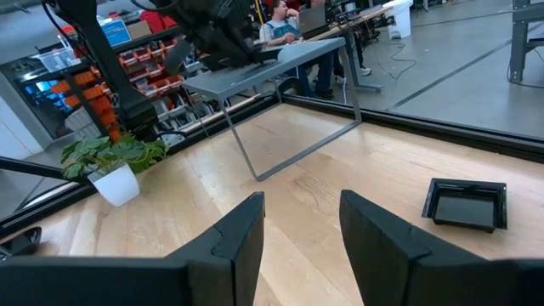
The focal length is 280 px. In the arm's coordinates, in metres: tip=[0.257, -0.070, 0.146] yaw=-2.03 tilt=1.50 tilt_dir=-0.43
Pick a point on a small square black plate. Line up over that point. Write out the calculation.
Small square black plate: pixel (465, 203)
Spot straight below the gripper: below the image
Offset right in the image ≈ 0.135 m
Offset up in the image ≈ 0.130 m
Image right, in the arm's axes = (cos(yaw), sin(yaw)) = (cos(-2.03), sin(-2.03)) = (-0.443, -0.896)
Image up, in the arm's axes = (-sin(yaw), cos(yaw)) = (0.896, -0.443)
Move = offset right · image right + offset up · image up = 0.135 · (-0.443, -0.896) + 0.130 · (0.896, -0.443) = (0.057, -0.179) m
New position = tip + move = (0.257, -0.070) + (0.057, -0.179) = (0.314, -0.249) m
Distance to move = √(0.057² + (-0.179)²) = 0.188 m
Already lined up (within 0.02 m)? 0.188 ≥ 0.02, so no
